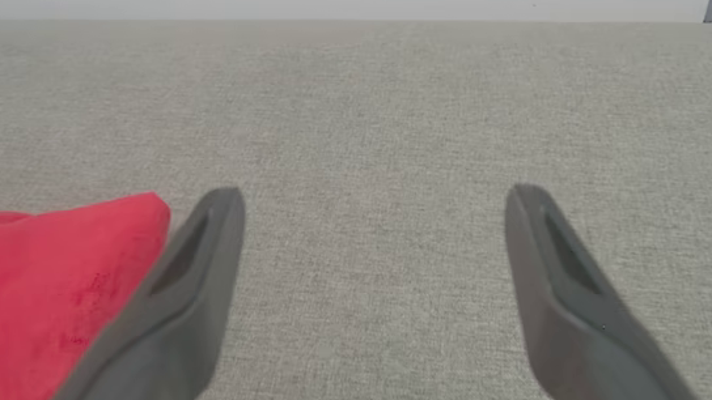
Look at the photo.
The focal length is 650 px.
[request] What is the distance between the camera and the spot at pixel (x=90, y=378) (centimetres)? Number only.
[reply] 7.7
[request] What is the depth value of the spot at pixel (x=401, y=4) (centimetres)? Number only.
[reply] 60.9
[request] Please tell me the depth of the spot at pixel (x=526, y=64) as seen from the camera. (Unit: centimetres) Number only.
[reply] 38.0
[request] Is the spot at pixel (x=20, y=310) more distant from the camera than 30 cm?
[reply] No
[request] From this vantage point, how far off is the spot at pixel (x=66, y=72) (centimetres)? Number only.
[reply] 40.9
[request] How far into the scene is the spot at pixel (x=550, y=96), counting from the camera (centimetres)? Number only.
[reply] 35.3
